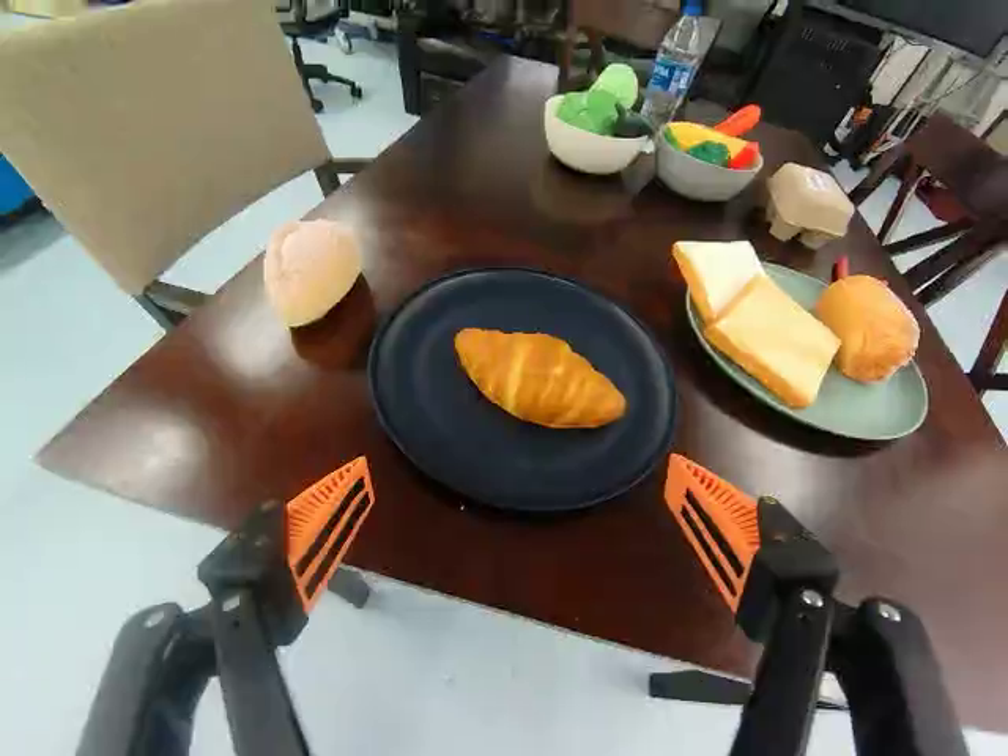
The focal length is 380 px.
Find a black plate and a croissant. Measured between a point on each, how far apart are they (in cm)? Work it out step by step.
Black plate: at (509, 463), depth ≈ 26.8 cm
Croissant: at (529, 374), depth ≈ 27.3 cm
Offset across the image ≈ 6.6 cm
Depth offset = 27.3 - 26.8 = 0.5 cm
Total distance = √(offset across the image² + depth offset²) = √(6.6² + 0.5²) = 6.6 cm
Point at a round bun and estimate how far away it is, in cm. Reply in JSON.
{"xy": [873, 323], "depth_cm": 36.5}
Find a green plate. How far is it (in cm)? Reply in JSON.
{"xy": [884, 410], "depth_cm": 35.7}
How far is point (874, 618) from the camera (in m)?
0.10
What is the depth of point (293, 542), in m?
0.12
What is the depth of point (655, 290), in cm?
43.0
